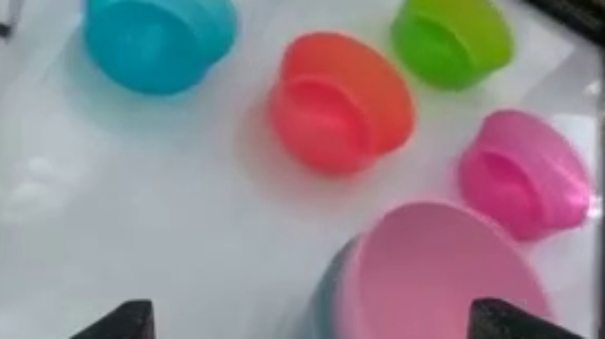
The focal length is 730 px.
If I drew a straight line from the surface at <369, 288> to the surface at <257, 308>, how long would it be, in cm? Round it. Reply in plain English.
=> The actual distance between the surface at <369, 288> and the surface at <257, 308> is close to 8 centimetres.
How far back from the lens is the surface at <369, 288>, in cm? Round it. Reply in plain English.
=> In this image, the depth of the surface at <369, 288> is roughly 44 centimetres.
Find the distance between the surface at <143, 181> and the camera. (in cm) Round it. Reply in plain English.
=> The distance from the camera to the surface at <143, 181> is 49 centimetres.
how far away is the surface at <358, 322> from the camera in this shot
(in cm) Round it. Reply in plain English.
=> Measured from the camera, the surface at <358, 322> is 38 centimetres away.
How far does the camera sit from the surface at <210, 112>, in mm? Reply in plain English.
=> Along the camera's viewing axis, the surface at <210, 112> is 554 millimetres out.
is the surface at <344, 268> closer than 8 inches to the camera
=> No
